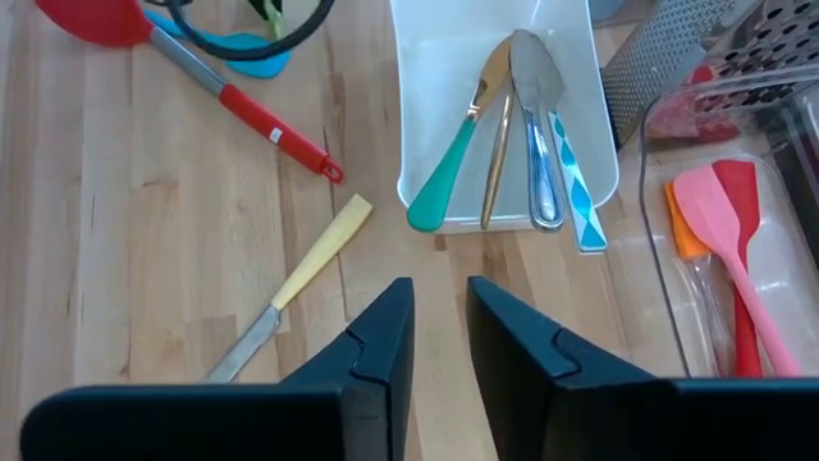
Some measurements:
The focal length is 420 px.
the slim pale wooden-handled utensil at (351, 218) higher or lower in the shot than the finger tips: Higher
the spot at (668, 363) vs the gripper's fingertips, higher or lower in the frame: Lower
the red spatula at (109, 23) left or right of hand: Left
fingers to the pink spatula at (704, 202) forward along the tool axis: 205mm
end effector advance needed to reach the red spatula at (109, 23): 324mm
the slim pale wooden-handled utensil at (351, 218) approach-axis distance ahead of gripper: 217mm
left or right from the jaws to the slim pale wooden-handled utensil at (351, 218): Left
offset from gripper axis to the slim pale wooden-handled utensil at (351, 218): Left 55mm, down 54mm
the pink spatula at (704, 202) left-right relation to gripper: Right
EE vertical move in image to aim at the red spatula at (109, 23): Up
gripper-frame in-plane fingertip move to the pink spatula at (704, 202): Right 215mm, down 37mm
